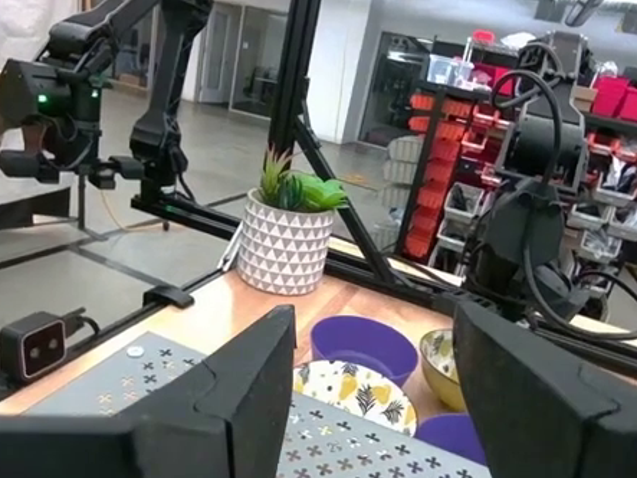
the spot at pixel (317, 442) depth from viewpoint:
8.8 in
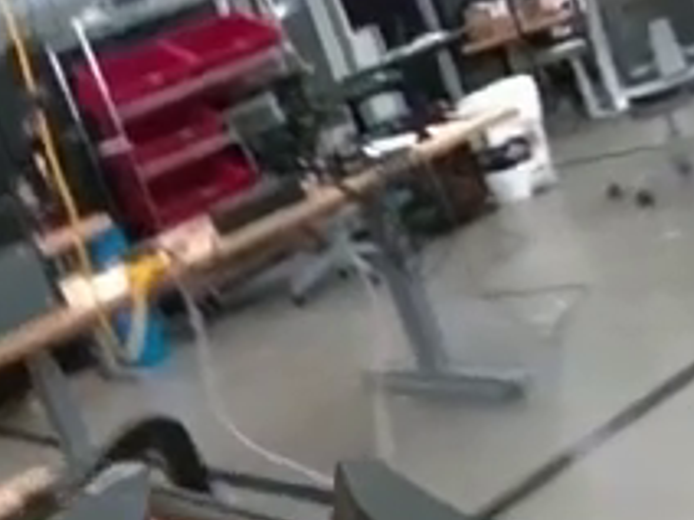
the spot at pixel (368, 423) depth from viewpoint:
130.9 in
